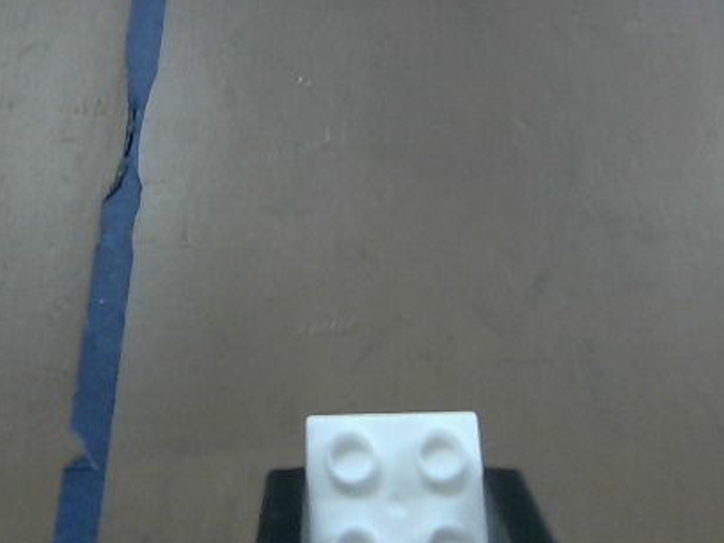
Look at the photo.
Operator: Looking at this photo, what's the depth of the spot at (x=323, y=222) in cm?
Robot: 22.2
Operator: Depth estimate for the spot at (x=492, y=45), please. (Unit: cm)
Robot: 24.8
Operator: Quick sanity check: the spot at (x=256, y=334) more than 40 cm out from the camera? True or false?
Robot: False.
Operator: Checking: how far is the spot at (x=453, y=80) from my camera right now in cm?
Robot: 24.3
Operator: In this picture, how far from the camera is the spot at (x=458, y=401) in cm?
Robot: 21.1
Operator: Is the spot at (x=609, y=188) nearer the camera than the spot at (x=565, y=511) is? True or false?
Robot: False.
